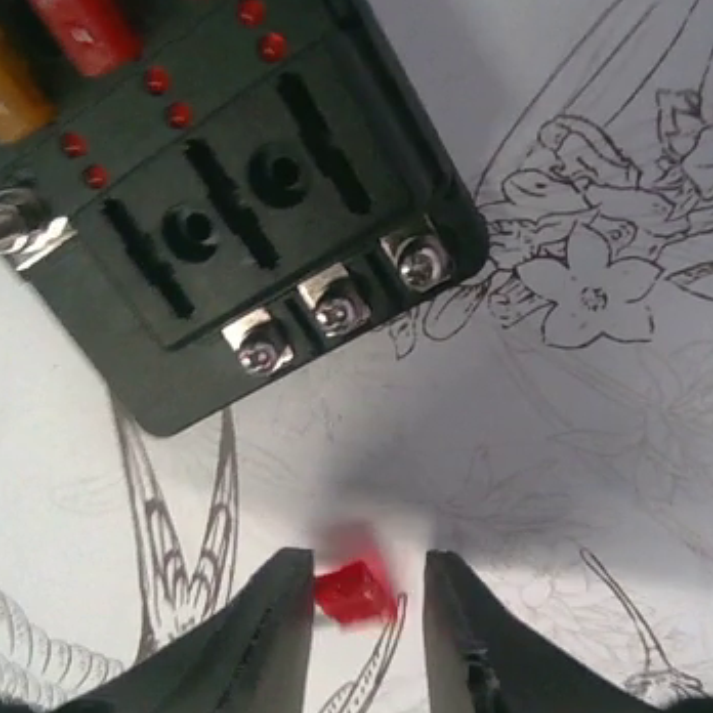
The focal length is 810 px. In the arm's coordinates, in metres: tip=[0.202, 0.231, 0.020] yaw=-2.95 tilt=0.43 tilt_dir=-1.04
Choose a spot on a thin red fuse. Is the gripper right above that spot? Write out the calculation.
Thin red fuse: pixel (78, 7)
Spot straight below the gripper: (358, 539)
Error right in the picture ≈ -0.024 m
Error up in the picture ≈ 0.089 m
Picture right, in the arm's axes = (cos(yaw), sin(yaw)) = (cos(-2.95), sin(-2.95)) = (-0.982, -0.190)
Picture up, in the arm's axes = (-sin(yaw), cos(yaw)) = (0.190, -0.982)
Move = error right × picture right + error up × picture up = -0.024 × (-0.982, -0.190) + 0.089 × (0.190, -0.982) = (0.040, -0.083) m
New position = tip + move = (0.202, 0.231) + (0.040, -0.083) = (0.242, 0.148) m
Distance to move = √(0.040² + (-0.083)²) = 0.092 m
Lined up (within 0.02 m)? 0.092 ≥ 0.02, so no
